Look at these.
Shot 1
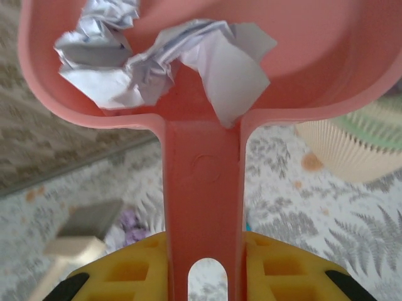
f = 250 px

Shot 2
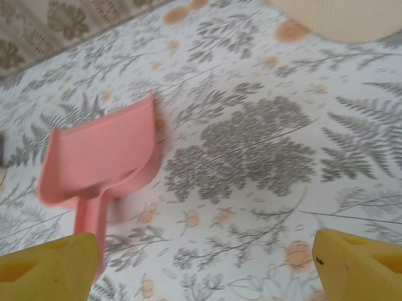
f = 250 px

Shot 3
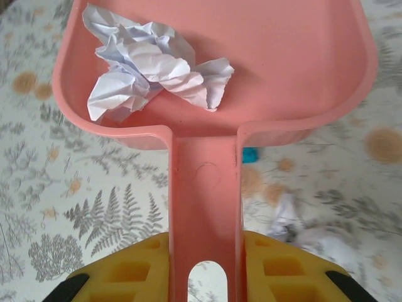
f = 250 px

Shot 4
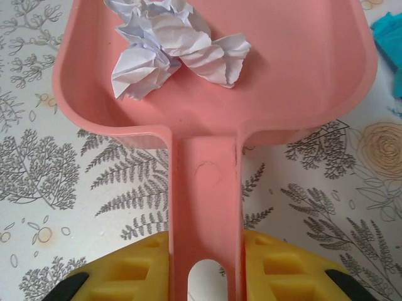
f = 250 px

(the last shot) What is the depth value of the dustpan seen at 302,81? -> 12.4 cm
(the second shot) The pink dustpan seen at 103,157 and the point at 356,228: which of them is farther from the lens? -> the pink dustpan seen at 103,157
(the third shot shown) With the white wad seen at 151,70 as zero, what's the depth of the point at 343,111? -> -2.3 cm
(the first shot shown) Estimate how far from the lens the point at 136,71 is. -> 8.3 cm
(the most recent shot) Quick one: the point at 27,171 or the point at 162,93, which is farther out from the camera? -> the point at 27,171
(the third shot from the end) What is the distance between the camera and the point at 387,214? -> 18.4 cm
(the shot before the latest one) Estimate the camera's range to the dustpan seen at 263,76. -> 13.0 cm
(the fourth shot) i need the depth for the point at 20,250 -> 15.2 cm
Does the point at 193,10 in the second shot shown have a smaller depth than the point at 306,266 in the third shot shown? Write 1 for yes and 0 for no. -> 0
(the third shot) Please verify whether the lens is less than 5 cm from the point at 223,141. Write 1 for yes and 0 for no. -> 0
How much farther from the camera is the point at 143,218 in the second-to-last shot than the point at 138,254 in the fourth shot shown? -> 21.6 cm
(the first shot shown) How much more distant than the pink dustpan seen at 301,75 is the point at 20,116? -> 39.9 cm
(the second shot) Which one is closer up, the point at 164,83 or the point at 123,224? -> the point at 123,224
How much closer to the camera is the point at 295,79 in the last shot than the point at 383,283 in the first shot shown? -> 24.9 cm
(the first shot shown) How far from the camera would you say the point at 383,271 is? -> 37.8 cm
